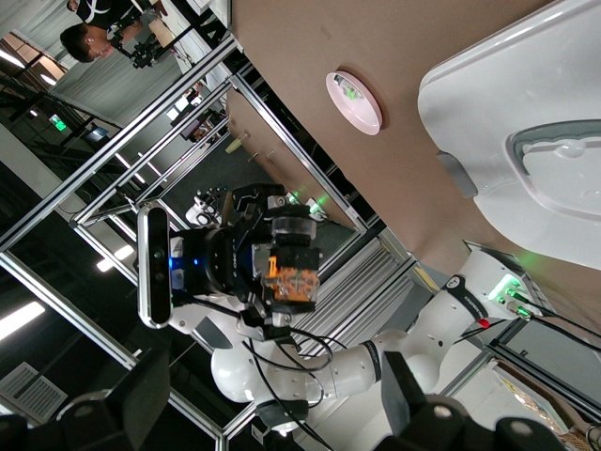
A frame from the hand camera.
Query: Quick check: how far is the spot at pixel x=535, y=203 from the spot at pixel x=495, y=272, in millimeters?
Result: Around 621 millimeters, point to point.
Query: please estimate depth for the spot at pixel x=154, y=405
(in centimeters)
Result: Roughly 13.4 centimeters.
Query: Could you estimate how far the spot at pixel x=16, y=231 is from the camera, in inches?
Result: 51.8 inches from the camera.
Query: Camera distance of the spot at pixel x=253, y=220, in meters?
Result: Maybe 0.321 meters.
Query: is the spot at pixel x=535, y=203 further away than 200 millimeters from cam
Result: yes
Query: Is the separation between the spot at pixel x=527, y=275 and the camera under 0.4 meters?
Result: no
